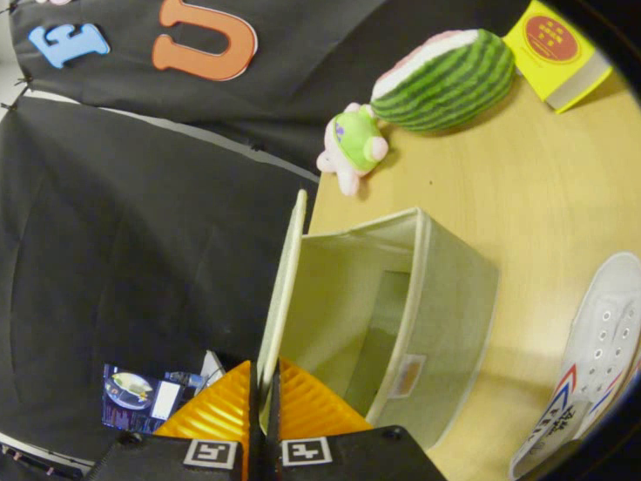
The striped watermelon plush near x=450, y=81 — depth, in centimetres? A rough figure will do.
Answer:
29 cm.
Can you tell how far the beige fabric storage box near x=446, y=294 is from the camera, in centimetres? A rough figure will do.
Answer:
22 cm.
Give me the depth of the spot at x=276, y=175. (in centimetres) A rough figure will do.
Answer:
106 cm.
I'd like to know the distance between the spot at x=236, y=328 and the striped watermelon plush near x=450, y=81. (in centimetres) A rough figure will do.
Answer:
110 cm.
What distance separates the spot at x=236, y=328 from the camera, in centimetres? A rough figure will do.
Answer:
102 cm.
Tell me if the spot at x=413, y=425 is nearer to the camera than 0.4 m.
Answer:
Yes.
